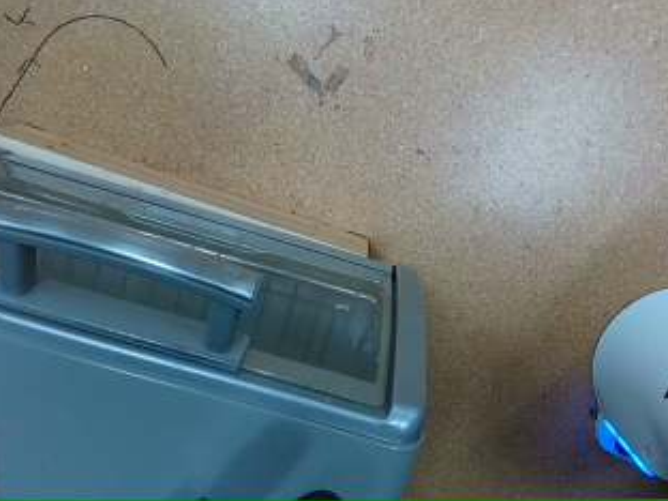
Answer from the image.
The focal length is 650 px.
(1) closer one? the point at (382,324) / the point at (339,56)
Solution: The point at (382,324).
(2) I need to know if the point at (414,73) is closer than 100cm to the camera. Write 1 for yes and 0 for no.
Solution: 1
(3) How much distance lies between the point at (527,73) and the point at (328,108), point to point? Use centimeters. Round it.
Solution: Roughly 16cm.
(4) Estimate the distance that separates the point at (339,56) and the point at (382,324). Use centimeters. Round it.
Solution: Roughly 24cm.
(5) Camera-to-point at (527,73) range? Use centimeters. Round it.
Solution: Roughly 51cm.
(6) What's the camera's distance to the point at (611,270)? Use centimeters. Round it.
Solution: Roughly 54cm.
